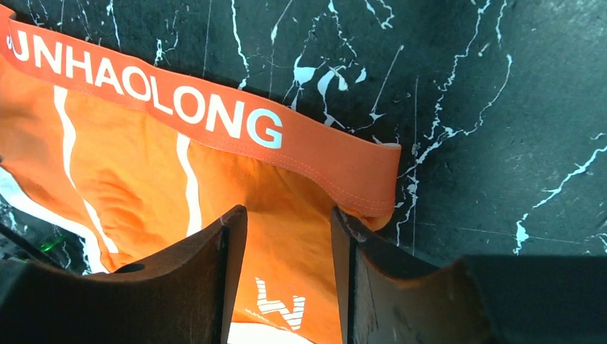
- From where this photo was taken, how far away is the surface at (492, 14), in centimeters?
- 9.3 centimeters
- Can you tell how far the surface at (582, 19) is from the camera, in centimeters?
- 8.5 centimeters
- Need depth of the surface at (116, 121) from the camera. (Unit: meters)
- 0.185 meters
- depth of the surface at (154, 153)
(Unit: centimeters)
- 18.2 centimeters
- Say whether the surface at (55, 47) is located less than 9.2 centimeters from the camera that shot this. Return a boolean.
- False
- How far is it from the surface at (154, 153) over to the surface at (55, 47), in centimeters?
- 8.1 centimeters
